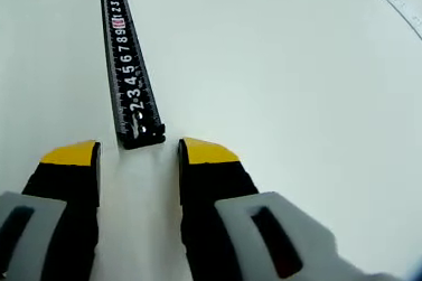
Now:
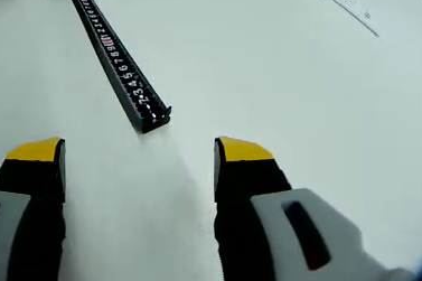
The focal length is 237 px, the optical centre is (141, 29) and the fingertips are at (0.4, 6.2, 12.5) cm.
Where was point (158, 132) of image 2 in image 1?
[145, 150]
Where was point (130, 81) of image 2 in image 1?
[129, 77]
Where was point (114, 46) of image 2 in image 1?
[125, 30]
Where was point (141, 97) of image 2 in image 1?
[135, 102]
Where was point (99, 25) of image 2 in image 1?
[116, 3]
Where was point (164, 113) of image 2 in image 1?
[156, 130]
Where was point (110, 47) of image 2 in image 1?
[119, 30]
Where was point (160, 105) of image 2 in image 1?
[154, 118]
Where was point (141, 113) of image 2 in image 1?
[127, 124]
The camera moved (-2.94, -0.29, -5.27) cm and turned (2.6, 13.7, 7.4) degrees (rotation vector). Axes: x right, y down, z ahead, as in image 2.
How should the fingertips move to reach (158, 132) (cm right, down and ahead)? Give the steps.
In image 1: (145, 150)
Lens distortion: large, but it mostly cancels out here
Corrected for the turn = (145, 150) rotated by (-2.6, -13.7, -7.4) degrees = (104, 168)
Parallax in x = 104 - 158 = -54 px
Pixels from centre = 104 - 141 = -37 px
Depth = (focal length * move right - pixels from centre * move ahead) / parallax = (237 * (-2.94) - (-37) * (-5.27)) / (-54) = (-696.78 - 194.99) / (-54) = -891.77 / (-54) = 16.5 cm
Right of the camera ≈ 1.2 cm
Down from the camera ≈ 7.7 cm
From the fingertips = (right, down, depth) - fingertips = (1.2, 7.7, 16.5) - (0.4, 6.2, 12.5) = (0.8, 1.5, 4.0) cm
Would closing now pinch that exact spot? no
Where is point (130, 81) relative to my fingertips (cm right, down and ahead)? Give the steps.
In image 1: (129, 77)
Lens distortion: small
Corrected for the turn = (129, 77) rotated by (-2.6, -13.7, -7.4) degrees = (78, 95)
Parallax in x = 78 - 130 = -52 px
Pixels from centre = 78 - 141 = -63 px
Depth = (focal length * move right - pixels from centre * move ahead) / parallax = (237 * (-2.94) - (-63) * (-5.27)) / (-52) = (-696.78 - 332.01) / (-52) = -1028.79 / (-52) = 19.8 cm
Right of the camera = (x - centre x) * depth / focal length = (130 - 141) * 19.8 / 237 = -0.9 cm
Down from the camera = (y - centre y) * depth / focal length = (81 - 29) * 19.8 / 237 = 4.3 cm
From the fingertips = (right, down, depth) - fingertips = (-0.9, 4.3, 19.8) - (0.4, 6.2, 12.5) = (-1.3, -1.9, 7.3) cm
Would closing now pinch that exact spot? no
